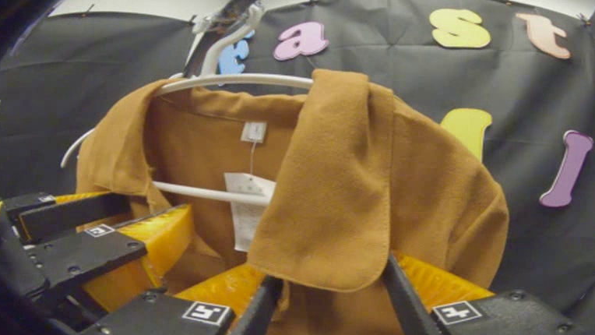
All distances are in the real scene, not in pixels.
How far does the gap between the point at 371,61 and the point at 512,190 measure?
535 millimetres

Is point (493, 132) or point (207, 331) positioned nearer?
point (207, 331)

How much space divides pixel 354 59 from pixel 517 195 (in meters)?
0.605

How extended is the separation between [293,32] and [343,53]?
221 millimetres

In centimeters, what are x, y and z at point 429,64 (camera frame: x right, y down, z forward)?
(32.3, -31.6, 47.7)

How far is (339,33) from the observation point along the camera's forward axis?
60.0 cm

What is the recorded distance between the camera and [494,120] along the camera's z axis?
39.9 cm

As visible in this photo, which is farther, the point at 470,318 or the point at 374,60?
the point at 374,60

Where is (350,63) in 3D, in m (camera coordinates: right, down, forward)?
(0.138, -0.340, 0.596)

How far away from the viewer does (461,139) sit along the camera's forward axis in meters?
0.456

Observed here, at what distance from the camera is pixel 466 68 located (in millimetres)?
421

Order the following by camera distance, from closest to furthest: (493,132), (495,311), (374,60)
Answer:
1. (495,311)
2. (493,132)
3. (374,60)

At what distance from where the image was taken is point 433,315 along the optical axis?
0.190ft

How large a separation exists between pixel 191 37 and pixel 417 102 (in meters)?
0.925

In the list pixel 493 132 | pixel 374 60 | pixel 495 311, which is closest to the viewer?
pixel 495 311

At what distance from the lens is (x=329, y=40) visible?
62.3 cm

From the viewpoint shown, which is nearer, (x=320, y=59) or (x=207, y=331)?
(x=207, y=331)

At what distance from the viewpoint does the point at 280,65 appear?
705 mm

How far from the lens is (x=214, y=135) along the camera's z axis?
173mm

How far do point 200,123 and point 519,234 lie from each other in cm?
70.7

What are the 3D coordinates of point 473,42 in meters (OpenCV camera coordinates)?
(0.442, -0.408, 0.391)

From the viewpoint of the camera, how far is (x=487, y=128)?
0.412 metres
